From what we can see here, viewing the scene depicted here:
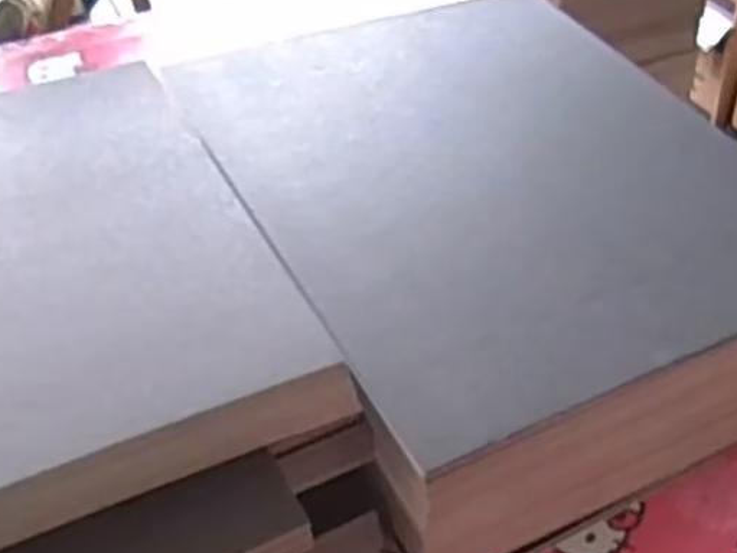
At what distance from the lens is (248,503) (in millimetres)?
579

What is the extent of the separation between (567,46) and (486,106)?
12.1 cm

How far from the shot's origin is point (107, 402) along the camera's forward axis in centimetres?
57.6

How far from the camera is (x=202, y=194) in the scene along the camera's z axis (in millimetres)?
705

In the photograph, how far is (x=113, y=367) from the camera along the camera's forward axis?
0.59 metres

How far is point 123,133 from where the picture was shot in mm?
768

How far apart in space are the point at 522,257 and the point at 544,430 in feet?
0.49

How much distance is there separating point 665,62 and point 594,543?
159.0 cm

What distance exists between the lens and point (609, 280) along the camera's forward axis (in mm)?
692

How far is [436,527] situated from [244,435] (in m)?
0.13

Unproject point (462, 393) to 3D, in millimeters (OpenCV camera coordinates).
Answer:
(57, 71, 623)

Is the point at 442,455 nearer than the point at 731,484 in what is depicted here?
Yes

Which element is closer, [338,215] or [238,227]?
[238,227]

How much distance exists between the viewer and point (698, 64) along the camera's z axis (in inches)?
89.17

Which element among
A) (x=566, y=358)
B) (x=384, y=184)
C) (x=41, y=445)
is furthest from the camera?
(x=384, y=184)

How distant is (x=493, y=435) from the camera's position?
601 millimetres

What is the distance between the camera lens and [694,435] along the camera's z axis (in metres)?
0.70

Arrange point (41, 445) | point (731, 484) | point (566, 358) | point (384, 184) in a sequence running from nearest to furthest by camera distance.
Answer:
1. point (41, 445)
2. point (566, 358)
3. point (731, 484)
4. point (384, 184)

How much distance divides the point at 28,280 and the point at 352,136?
0.30m

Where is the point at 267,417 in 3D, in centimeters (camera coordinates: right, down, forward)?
(-5.5, 7.8, 57.4)

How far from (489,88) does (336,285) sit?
0.957 ft

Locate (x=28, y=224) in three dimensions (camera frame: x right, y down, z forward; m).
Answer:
(-0.217, -0.033, 0.689)

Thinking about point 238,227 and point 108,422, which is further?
point 238,227
